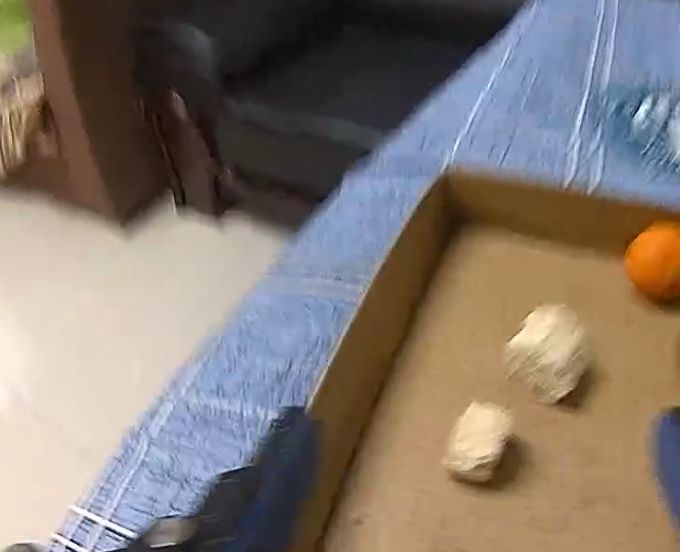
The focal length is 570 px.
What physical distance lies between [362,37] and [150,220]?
2.540ft

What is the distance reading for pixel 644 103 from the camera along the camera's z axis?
375 millimetres

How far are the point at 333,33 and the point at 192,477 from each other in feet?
4.501

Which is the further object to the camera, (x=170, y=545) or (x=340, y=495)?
(x=340, y=495)

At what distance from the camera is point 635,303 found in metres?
0.242

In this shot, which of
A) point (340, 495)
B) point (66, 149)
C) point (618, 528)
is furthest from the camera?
point (66, 149)

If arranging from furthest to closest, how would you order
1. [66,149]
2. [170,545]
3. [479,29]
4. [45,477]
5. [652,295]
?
[66,149]
[479,29]
[45,477]
[652,295]
[170,545]

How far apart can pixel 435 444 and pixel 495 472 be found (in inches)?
1.00

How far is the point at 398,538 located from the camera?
18.6 centimetres

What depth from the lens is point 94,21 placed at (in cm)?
114.3

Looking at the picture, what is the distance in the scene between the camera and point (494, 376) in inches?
8.92

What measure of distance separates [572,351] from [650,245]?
0.074 m

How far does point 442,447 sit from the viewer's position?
0.209 m

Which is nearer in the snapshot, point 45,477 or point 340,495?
point 340,495

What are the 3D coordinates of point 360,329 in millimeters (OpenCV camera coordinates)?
(8, 20, 216)

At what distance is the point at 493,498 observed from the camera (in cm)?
18.9

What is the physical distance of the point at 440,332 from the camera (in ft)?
0.813

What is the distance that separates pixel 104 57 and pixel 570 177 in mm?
1243

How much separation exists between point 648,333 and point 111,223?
1582mm

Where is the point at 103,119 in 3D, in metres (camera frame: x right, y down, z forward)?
(-0.612, -0.375, 1.309)

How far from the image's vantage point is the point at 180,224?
1549 millimetres

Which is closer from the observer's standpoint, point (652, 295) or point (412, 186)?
point (652, 295)

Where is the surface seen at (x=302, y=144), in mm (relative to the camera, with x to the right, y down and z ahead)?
(-82, -260, 1131)
